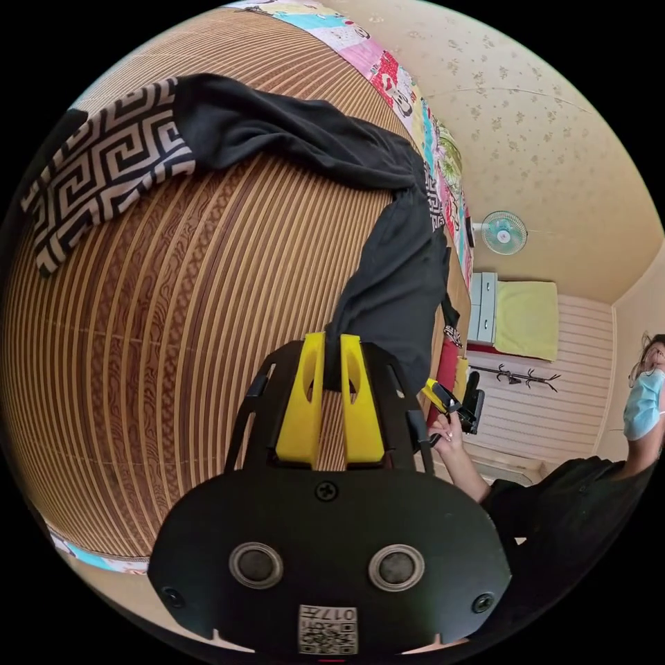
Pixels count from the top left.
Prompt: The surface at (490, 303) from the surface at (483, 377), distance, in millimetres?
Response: around 996 mm

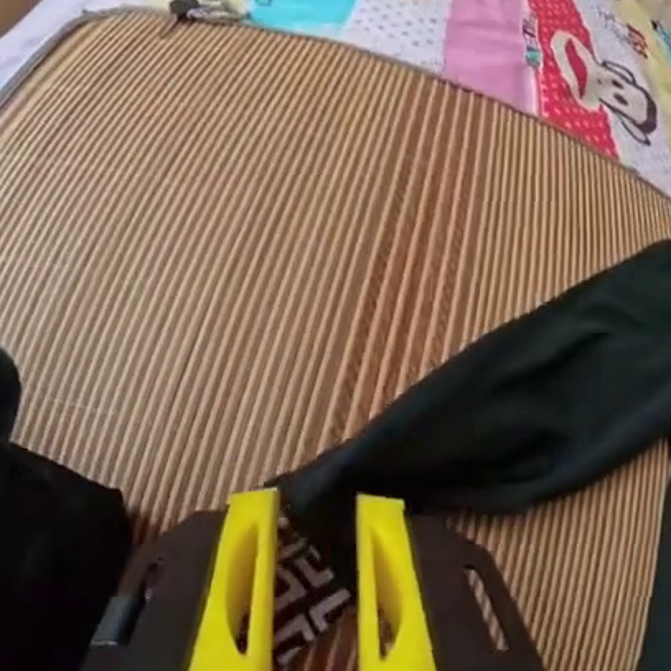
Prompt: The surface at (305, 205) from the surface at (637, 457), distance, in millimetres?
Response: around 325 mm

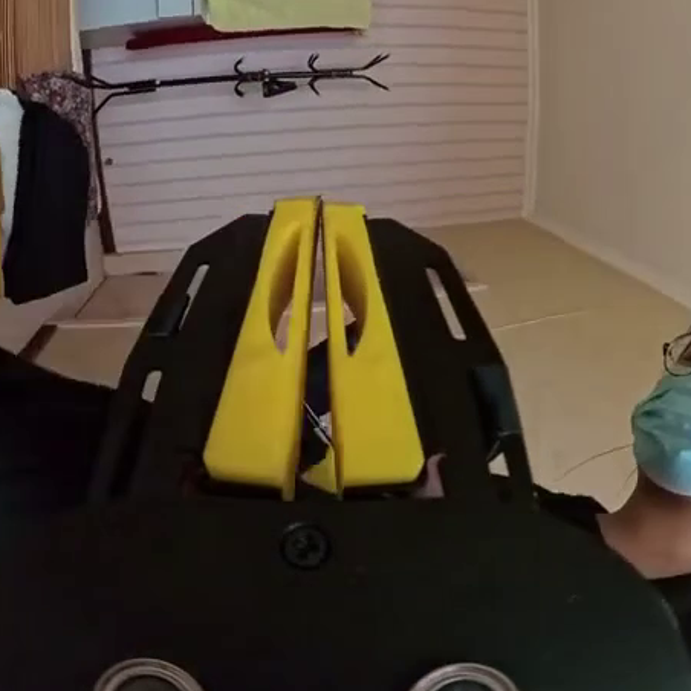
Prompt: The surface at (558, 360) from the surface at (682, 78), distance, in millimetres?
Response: around 1666 mm

